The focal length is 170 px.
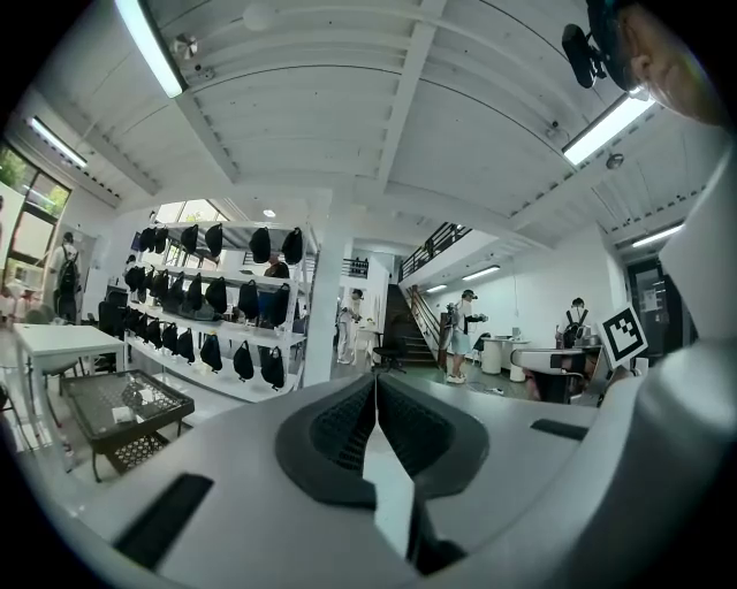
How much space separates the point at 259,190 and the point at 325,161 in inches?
35.30

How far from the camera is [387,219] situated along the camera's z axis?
763.2cm

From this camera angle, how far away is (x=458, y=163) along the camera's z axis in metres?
1.465

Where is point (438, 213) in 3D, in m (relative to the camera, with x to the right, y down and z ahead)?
(0.846, -0.993, 2.008)

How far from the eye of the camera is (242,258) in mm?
6606

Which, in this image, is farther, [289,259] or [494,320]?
[494,320]

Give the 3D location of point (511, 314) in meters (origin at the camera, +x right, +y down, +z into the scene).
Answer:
(3.116, 0.503, 3.229)

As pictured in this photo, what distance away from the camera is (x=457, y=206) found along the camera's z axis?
200.7 centimetres

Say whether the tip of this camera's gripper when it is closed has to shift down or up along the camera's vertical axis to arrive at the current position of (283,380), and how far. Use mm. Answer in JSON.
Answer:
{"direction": "down", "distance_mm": 513}

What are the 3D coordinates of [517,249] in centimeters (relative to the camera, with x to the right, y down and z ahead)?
(307.5, -90.4, 297.0)

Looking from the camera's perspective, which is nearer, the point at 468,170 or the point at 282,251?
the point at 282,251

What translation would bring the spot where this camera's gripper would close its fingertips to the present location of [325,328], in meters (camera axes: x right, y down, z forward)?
(-0.433, 0.287, 1.465)

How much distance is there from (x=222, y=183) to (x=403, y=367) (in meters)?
4.364

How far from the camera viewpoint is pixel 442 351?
142.43 inches

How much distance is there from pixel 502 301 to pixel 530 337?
1.116 meters

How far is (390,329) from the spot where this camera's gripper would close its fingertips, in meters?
3.419

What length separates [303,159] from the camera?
160.7cm

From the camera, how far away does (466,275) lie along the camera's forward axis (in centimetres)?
457.3

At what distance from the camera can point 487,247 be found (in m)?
2.812

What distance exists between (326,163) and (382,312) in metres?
2.835

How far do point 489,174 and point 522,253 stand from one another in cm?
257.3

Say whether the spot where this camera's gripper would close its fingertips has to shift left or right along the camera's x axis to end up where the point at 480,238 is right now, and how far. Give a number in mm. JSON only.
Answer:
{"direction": "right", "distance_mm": 2020}

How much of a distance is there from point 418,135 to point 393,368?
342.1cm

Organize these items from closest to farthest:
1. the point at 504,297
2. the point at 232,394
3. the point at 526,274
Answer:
the point at 232,394
the point at 526,274
the point at 504,297

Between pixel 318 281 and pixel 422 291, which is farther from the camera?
pixel 422 291

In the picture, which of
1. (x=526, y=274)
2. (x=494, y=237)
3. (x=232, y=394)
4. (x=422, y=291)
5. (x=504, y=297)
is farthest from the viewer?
(x=422, y=291)

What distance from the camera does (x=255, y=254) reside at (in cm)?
108.8
